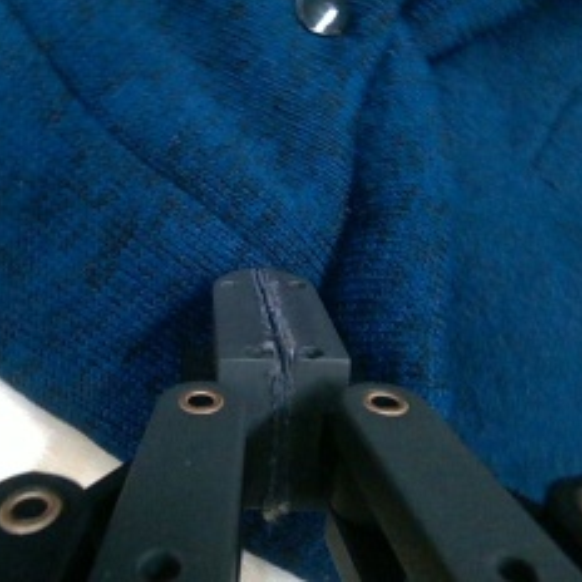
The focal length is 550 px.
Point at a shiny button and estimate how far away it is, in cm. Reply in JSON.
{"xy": [322, 11], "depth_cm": 13.7}
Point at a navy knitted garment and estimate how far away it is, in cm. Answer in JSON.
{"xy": [71, 146], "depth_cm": 12.1}
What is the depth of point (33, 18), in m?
0.13
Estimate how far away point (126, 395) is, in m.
0.09
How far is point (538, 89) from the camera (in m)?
0.15
